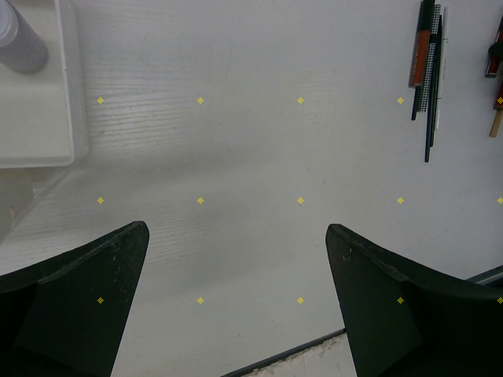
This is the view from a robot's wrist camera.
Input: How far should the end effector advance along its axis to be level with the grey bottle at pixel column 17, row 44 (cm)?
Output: 9.0 cm
